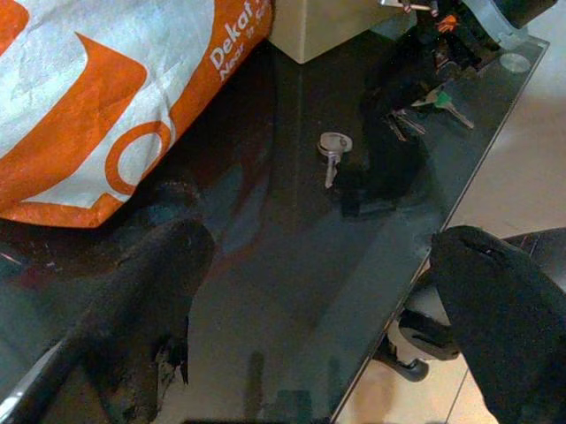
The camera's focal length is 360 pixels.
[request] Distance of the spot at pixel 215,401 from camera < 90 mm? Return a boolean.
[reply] false
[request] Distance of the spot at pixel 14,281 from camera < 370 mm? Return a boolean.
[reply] true
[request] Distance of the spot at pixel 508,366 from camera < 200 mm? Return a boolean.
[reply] true
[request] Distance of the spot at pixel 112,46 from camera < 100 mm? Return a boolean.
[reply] false
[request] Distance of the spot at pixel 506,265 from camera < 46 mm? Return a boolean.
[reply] false
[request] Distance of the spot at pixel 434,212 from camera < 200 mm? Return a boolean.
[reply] false
